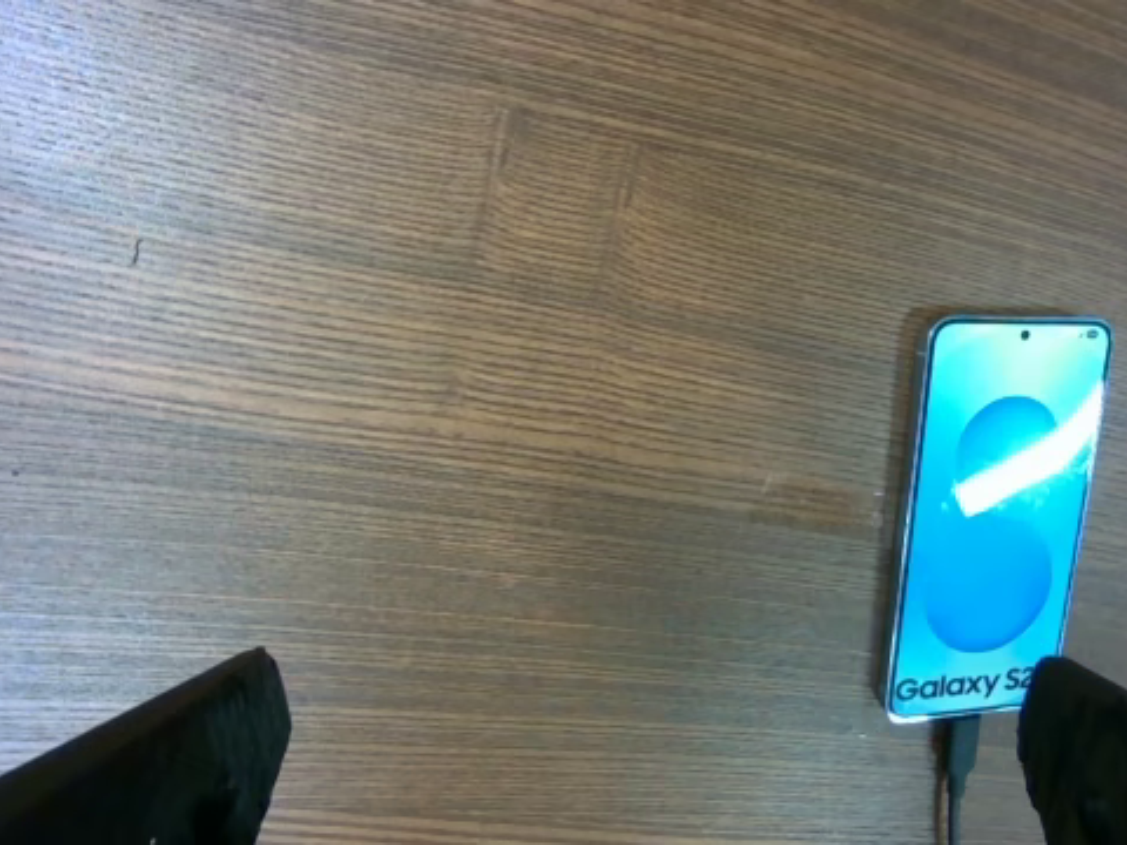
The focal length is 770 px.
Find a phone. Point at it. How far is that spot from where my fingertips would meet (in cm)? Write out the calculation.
Where the fingertips would meet: pixel (658, 694), depth: about 9.5 cm
Phone: pixel (1017, 367), depth: about 25.1 cm
Forward = object depth - fingertip depth = 25.1 - 9.5 = 15.6 cm
Right of the fingertips: about 11.7 cm
Down from the fingertips: about -5.3 cm
Distance = sqrt(forward^2 + right^2 + down^2) = sqrt(15.6^2 + 11.7^2 + (-5.3)^2) = 20.2 cm
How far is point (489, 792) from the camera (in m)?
0.251
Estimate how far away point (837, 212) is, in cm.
23.4
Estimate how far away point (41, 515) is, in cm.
20.2
